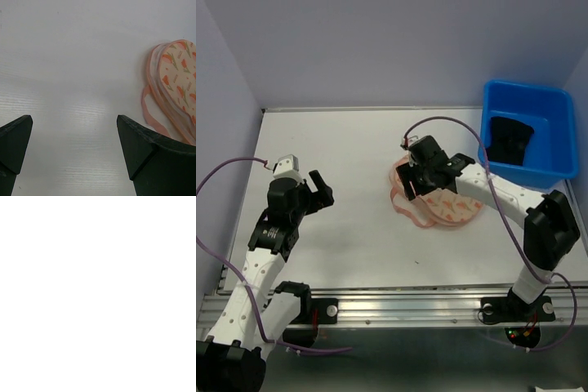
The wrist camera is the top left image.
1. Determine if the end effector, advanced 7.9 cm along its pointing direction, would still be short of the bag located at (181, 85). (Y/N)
Y.
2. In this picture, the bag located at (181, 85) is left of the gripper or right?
right
